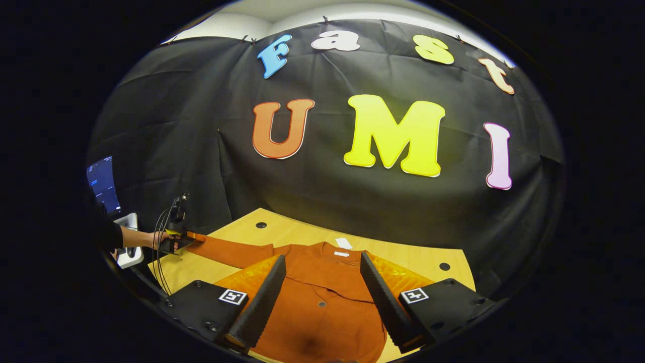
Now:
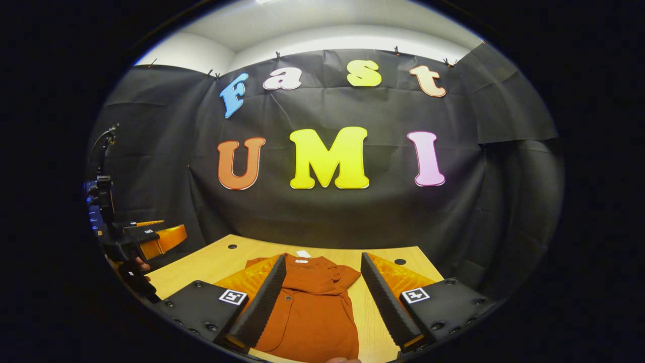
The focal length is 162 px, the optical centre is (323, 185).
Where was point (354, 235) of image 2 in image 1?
[407, 228]
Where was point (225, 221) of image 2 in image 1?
[257, 193]
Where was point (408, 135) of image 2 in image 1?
[485, 125]
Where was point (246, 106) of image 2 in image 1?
[290, 65]
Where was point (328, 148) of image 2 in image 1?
[398, 121]
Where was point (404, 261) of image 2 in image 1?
[448, 266]
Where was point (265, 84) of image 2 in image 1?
[314, 44]
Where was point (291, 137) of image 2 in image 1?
[350, 101]
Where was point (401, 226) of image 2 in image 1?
[456, 227]
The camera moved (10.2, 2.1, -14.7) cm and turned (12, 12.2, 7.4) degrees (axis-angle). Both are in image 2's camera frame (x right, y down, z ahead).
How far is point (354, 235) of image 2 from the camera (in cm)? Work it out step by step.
Match in image 1: (407, 228)
Lens distortion: too large to triangulate
Depth ≈ 76.4 cm
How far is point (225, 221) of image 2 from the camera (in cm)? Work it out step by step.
Match in image 1: (257, 193)
Lens distortion: too large to triangulate
Depth ≈ 86.6 cm
